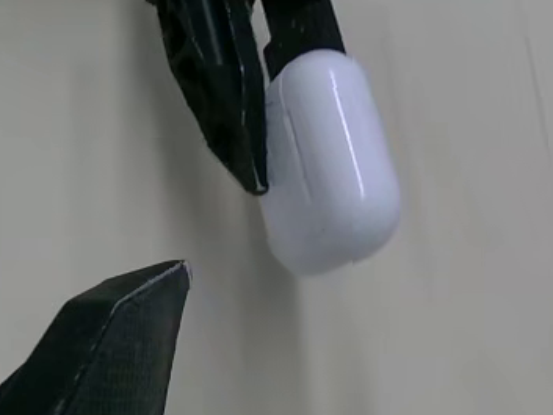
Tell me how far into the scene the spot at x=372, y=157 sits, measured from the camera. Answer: roughly 15.3 centimetres
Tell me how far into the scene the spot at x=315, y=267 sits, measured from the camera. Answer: roughly 16.3 centimetres
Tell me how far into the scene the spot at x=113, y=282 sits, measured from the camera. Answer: roughly 8.8 centimetres
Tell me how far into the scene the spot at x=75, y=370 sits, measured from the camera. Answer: roughly 6.8 centimetres
